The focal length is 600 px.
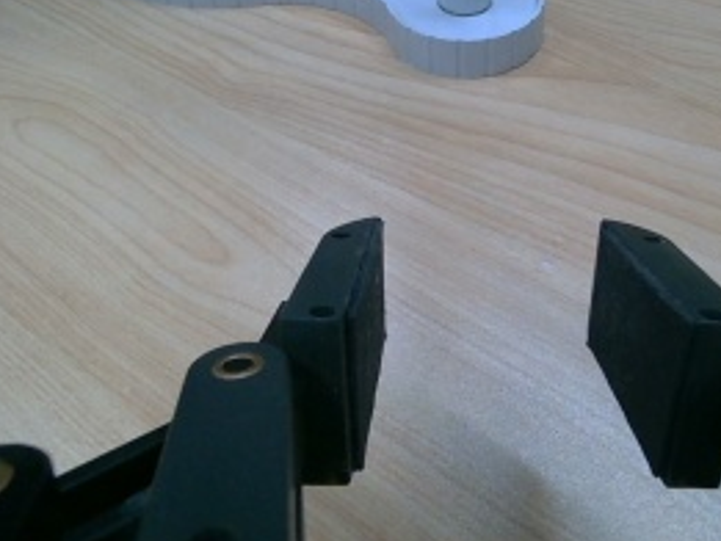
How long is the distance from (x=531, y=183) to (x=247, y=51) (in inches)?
4.86

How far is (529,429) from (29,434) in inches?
4.41

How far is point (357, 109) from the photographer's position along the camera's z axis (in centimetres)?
20.4

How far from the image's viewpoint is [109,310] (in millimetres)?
165

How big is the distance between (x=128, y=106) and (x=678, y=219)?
184mm

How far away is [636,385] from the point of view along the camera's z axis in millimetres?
83

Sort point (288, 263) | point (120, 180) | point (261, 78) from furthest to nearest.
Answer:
1. point (261, 78)
2. point (120, 180)
3. point (288, 263)

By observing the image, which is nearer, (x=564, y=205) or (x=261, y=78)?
(x=564, y=205)

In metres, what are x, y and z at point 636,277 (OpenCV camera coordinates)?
(0.039, 0.001, 0.082)

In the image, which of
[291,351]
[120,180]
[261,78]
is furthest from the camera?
[261,78]

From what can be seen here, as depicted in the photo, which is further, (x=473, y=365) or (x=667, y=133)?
(x=667, y=133)

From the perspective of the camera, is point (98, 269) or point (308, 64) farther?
point (308, 64)

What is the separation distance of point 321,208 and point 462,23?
8.7 centimetres

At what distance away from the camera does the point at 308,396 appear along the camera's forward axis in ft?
0.26

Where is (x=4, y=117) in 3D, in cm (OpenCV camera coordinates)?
(-12.0, -5.3, 22.0)

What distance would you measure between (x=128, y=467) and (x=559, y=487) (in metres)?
0.09

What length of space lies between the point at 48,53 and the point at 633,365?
0.800 feet

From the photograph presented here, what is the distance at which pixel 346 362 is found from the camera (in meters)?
0.08

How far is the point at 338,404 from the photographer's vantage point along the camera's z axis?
0.257 ft

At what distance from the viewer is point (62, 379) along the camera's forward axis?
0.15m

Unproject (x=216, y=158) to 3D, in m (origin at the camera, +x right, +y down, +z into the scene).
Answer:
(-0.044, -0.036, 0.196)

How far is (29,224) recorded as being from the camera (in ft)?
0.61

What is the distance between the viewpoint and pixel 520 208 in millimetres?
170
